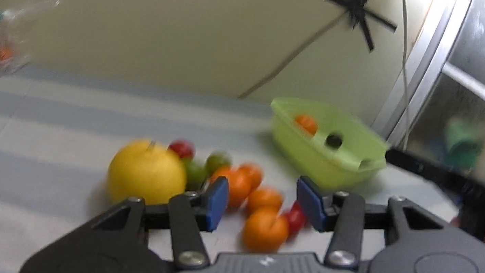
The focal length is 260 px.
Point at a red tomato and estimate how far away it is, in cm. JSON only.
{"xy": [183, 148], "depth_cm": 25.2}
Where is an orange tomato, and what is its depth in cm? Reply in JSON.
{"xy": [265, 232], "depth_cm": 19.2}
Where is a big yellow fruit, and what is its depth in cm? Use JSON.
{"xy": [143, 169], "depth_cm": 16.6}
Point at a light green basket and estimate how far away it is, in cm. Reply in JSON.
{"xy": [359, 157], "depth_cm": 43.1}
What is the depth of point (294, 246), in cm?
22.1
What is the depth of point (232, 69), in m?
0.477
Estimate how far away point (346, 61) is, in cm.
56.8
